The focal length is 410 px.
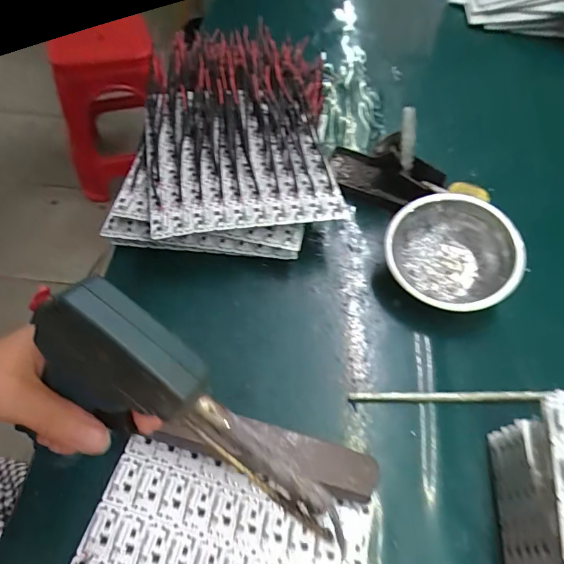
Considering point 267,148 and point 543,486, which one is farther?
point 267,148

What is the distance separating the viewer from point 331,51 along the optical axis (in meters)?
0.689

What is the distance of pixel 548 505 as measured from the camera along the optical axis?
0.912 feet

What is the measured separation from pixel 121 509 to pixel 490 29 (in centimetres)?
92.6

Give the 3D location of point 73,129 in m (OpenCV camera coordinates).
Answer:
(-0.617, -0.451, 1.222)

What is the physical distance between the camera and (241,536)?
0.986 ft

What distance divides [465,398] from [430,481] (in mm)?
79

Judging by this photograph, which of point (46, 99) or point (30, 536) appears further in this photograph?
point (46, 99)

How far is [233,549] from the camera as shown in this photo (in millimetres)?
296

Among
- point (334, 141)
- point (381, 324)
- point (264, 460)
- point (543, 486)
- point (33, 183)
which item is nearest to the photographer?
point (264, 460)

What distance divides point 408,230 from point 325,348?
6.39 inches

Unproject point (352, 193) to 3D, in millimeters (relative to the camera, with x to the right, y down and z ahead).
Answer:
(86, -107, 502)

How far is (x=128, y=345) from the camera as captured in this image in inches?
7.42

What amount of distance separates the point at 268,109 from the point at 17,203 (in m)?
1.425

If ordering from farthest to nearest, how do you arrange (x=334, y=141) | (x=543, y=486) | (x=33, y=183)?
(x=33, y=183) > (x=334, y=141) > (x=543, y=486)

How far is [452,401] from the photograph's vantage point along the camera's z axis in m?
0.364

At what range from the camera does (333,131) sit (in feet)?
1.823

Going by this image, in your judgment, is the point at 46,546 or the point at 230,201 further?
the point at 230,201

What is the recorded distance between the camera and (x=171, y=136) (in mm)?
464

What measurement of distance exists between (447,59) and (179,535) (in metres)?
0.830

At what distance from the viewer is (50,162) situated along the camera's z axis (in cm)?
137.2

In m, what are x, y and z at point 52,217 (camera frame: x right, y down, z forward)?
(-0.806, -0.226, 1.452)

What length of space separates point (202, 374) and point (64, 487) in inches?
7.81
